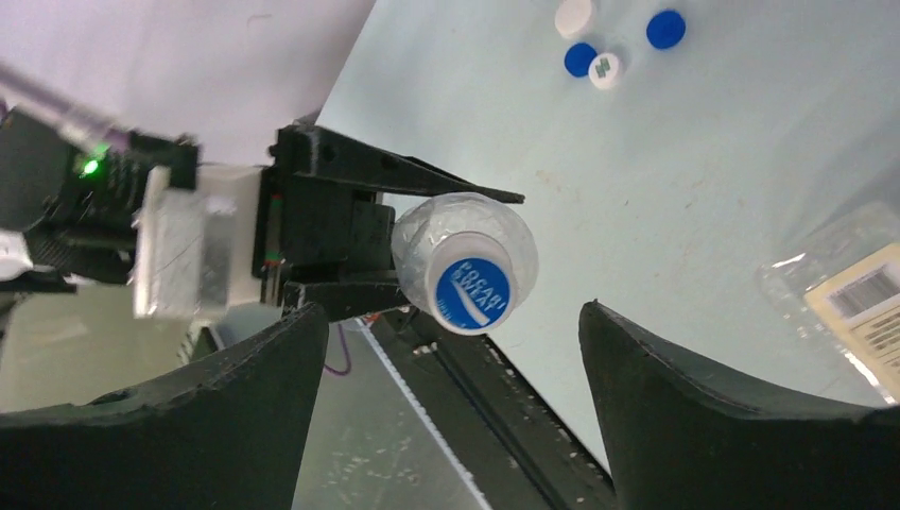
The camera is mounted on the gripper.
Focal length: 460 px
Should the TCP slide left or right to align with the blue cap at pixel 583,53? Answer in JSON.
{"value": "right"}
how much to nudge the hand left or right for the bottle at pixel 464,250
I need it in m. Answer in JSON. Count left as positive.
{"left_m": -0.004}
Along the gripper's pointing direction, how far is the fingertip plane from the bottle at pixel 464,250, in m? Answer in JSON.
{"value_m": 0.015}
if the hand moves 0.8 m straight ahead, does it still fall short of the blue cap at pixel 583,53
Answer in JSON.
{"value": false}
